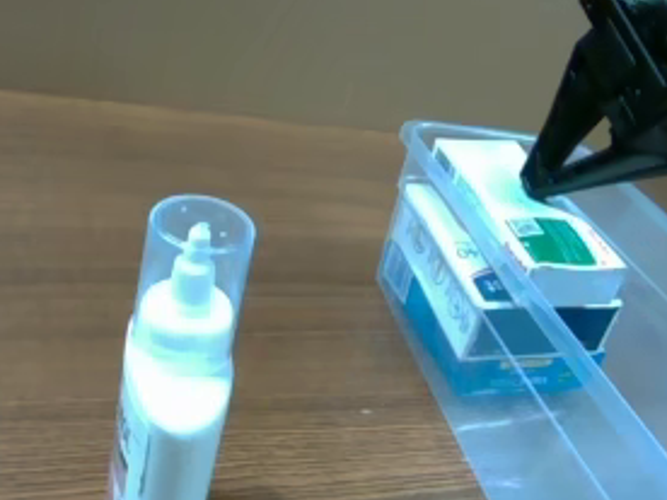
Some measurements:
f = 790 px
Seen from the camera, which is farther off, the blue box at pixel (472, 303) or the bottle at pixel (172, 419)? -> The blue box is further.
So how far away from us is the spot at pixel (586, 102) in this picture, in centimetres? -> It's about 34.8 cm away.
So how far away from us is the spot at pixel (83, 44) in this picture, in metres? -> Somewhere near 0.569 m.
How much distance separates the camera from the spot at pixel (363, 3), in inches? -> That's 23.9 in.
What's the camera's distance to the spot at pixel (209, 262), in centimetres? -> It's about 21.0 cm away.
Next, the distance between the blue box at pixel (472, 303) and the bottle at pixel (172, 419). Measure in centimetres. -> roughly 17.9 cm
